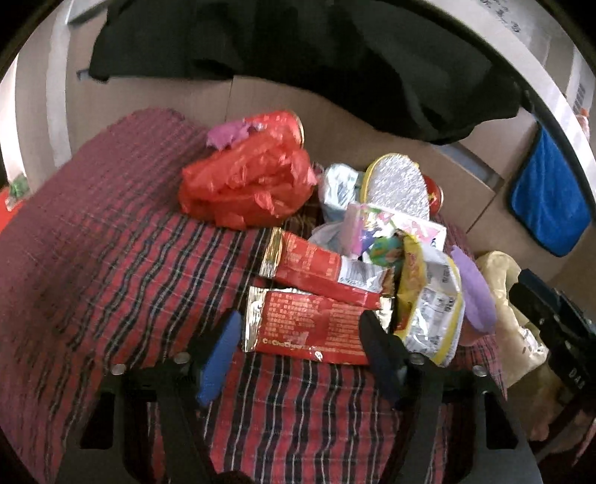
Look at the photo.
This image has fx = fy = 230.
**Question:** Estimate the distance between the camera and pixel (396, 357).
**Answer:** 7.2 cm.

**Question:** need distance pixel (106, 287) to pixel (403, 245)
**Answer:** 20.9 cm.

**Question:** What's the depth of pixel (403, 245) in this frame?
**Answer:** 15.3 cm.

